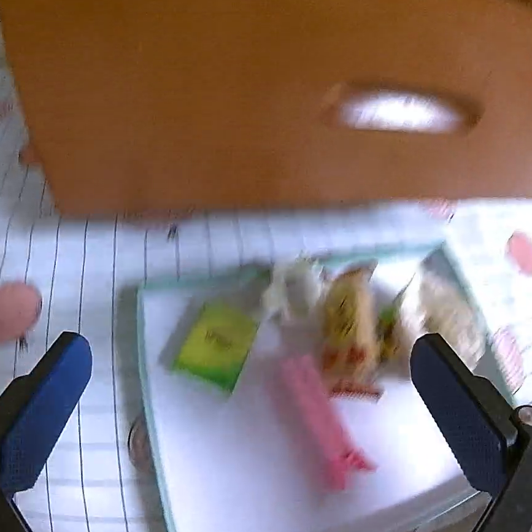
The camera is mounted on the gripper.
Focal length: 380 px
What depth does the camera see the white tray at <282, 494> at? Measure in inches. 8.6 in
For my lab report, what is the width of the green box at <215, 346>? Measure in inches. 1.8 in
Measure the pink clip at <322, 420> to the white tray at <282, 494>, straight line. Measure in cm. 6.3 cm
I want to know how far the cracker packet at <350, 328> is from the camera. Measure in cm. 26.1 cm
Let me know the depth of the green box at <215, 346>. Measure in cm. 26.3 cm
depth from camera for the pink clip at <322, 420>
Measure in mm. 237 mm
